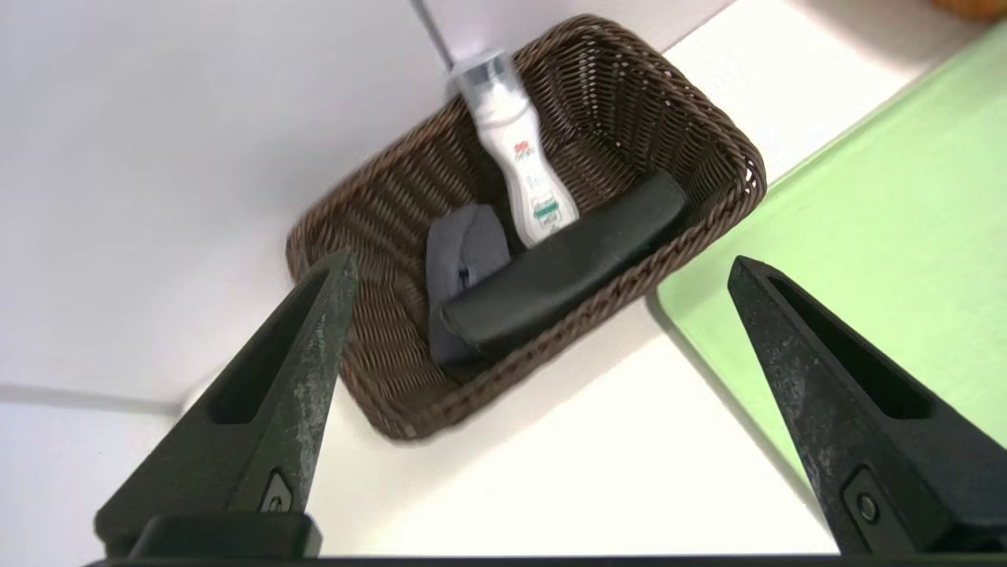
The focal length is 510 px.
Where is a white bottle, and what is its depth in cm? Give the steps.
Pixel: (523, 161)
Endpoints: (491, 156), (540, 135)
Apparent size = sqrt((540 - 491)**2 + (156 - 135)**2) = 53 px
Actual size ~ 3.7 cm
Distance from the camera = focal length * actual size / apparent size = 510 * 3.7 / 53 = 35.6 cm
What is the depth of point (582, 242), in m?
0.333
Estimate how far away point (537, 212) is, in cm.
37.2
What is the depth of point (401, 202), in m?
0.412
